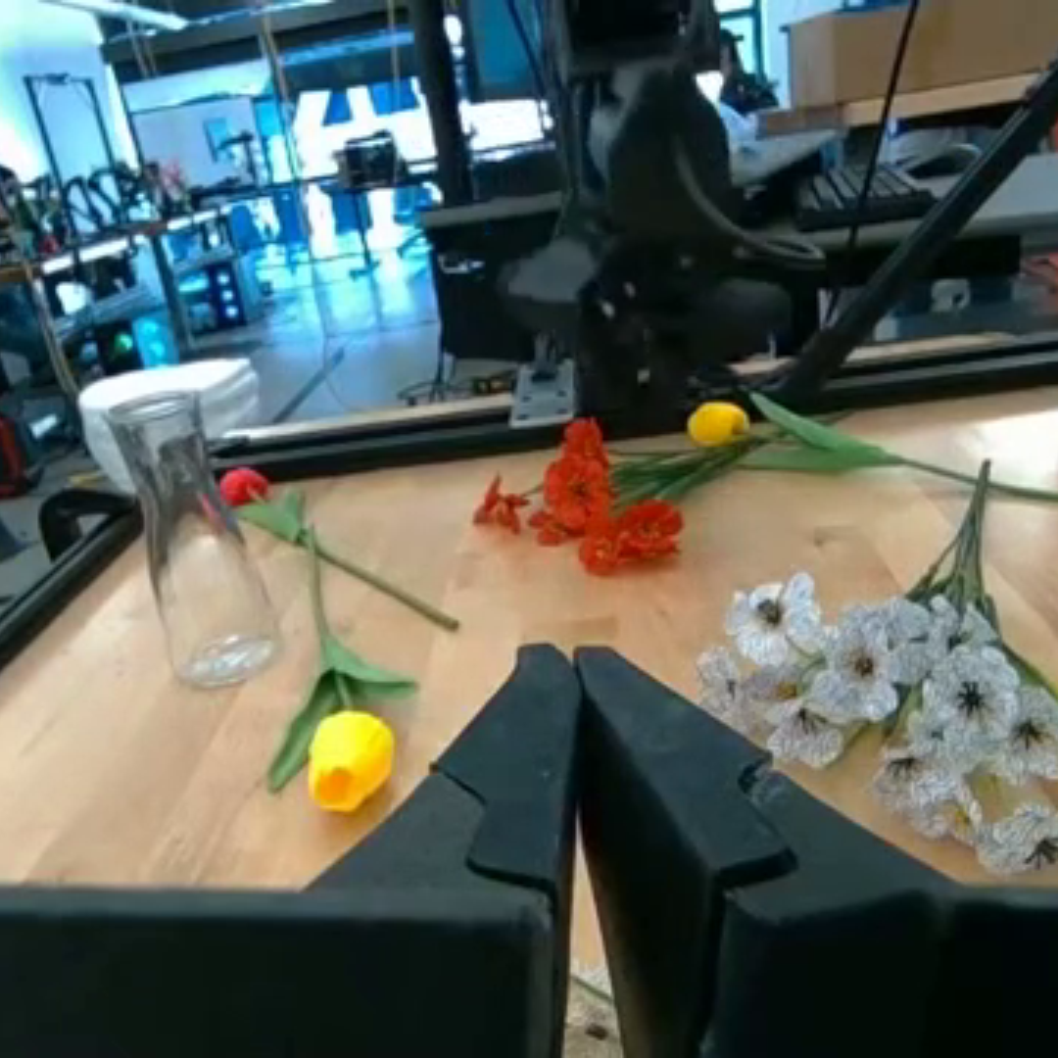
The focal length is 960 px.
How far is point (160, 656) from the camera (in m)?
0.535
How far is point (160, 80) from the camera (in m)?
4.914
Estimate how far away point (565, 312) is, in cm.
51.2
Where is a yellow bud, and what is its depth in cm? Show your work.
Position in the image: (351, 747)
Edge pixels: (351, 712), (351, 809)
Apparent span = 809 - 712 = 97 px
Actual span ~ 3.7 cm
Depth = focal length * actual span / apparent span = 960 * 3.7 / 97 = 36.6 cm
